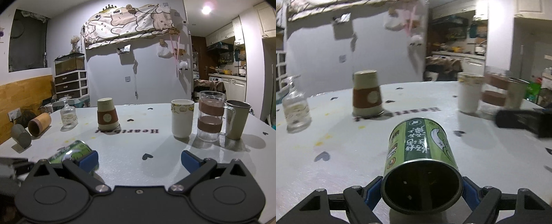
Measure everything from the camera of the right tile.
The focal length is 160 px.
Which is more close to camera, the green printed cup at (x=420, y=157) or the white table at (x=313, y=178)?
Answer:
green printed cup
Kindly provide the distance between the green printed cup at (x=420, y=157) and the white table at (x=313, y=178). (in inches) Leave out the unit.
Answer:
7
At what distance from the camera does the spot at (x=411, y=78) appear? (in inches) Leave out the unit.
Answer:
53
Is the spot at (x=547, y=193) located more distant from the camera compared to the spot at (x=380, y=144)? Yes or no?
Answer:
No.
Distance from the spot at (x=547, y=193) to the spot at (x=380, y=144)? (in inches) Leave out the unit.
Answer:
11
